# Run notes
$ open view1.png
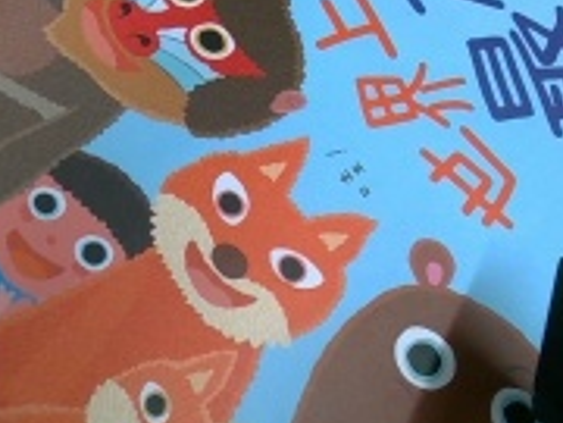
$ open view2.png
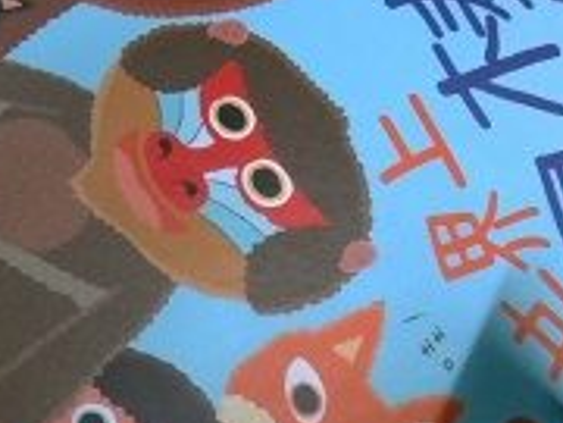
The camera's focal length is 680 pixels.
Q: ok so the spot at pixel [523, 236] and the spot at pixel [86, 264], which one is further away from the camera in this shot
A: The spot at pixel [523, 236].
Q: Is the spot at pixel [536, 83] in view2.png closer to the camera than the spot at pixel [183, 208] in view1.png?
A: No.
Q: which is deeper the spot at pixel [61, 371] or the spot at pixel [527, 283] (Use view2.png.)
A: The spot at pixel [527, 283].
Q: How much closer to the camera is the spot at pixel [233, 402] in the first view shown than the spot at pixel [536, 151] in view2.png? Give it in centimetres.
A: 3 centimeters.
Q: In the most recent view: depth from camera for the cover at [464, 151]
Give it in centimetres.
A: Around 10 centimeters.
